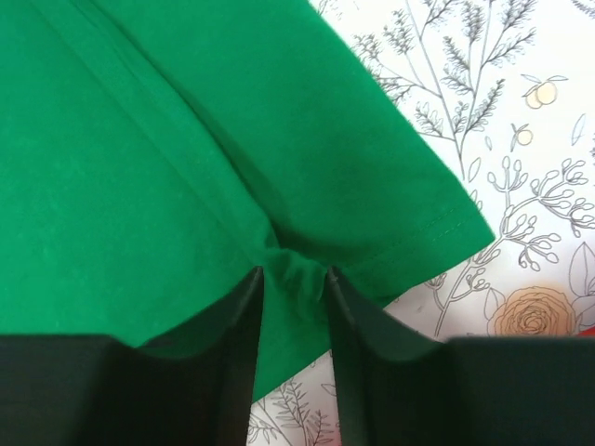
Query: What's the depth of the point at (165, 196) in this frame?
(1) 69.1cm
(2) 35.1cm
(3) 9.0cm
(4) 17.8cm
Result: 4
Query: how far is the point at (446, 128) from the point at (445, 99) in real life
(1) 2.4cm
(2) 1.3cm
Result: 2
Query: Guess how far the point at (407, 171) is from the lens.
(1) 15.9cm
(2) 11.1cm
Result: 1
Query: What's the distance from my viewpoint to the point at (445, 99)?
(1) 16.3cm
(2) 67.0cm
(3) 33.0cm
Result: 1
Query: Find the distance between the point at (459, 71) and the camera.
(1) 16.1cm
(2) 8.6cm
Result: 1
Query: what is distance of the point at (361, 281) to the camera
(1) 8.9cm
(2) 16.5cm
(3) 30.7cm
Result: 2
